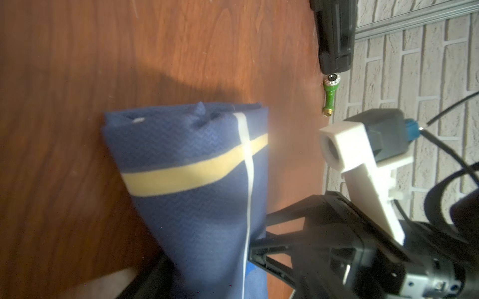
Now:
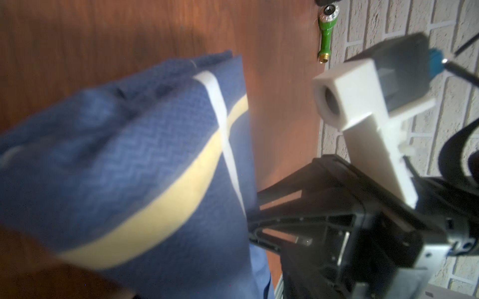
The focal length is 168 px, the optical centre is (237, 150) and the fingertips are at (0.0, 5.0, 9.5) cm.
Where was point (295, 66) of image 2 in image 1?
[303, 114]
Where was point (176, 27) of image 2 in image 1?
[235, 82]
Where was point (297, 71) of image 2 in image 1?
[304, 118]
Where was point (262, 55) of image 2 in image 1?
[280, 101]
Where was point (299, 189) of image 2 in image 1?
[302, 216]
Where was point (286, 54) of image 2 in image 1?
[297, 104]
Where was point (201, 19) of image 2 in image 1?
[247, 79]
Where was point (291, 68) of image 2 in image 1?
[300, 115]
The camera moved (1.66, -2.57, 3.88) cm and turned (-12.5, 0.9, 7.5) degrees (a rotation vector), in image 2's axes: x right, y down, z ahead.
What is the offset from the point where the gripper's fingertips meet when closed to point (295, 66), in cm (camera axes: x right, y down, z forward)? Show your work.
Same point in image 1: (303, 114)
Lens distortion: small
Without the rotation = (303, 114) rotated by (12.5, -0.9, -7.5) degrees = (297, 64)
Parallax in x = 297 − 295 = 2 px, too small to triangulate
Depth ≈ 24.5 cm
Right of the camera ≈ 8.5 cm
Down from the camera ≈ -11.5 cm
From the fingertips = (right, down, depth) − fingertips = (8.5, -11.5, 24.5) − (0.0, 5.0, 9.5) = (8.5, -16.5, 15.0) cm
Would closing now pinch that exact spot? no
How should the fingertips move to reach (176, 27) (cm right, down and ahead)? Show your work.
Same point in image 1: (235, 82)
Lens distortion: small
Without the rotation = (235, 82) rotated by (12.5, -0.9, -7.5) degrees = (219, 36)
Parallax in x = 219 − 176 = 43 px
Pixels from centre = 219 − 237 = -18 px
Depth = (focal length × move right − pixels from centre × move ahead) / parallax = (168 × 1.66 − (-18) × 3.88) / 43 = (278.88 − (-69.84)) / 43 = 348.72 / 43 = 8.1 cm
Right of the camera ≈ -2.9 cm
Down from the camera ≈ -5.6 cm
From the fingertips = (right, down, depth) − fingertips = (-2.9, -5.6, 8.1) − (0.0, 5.0, 9.5) = (-2.9, -10.6, -1.4) cm
Would closing now pinch that exact spot? no
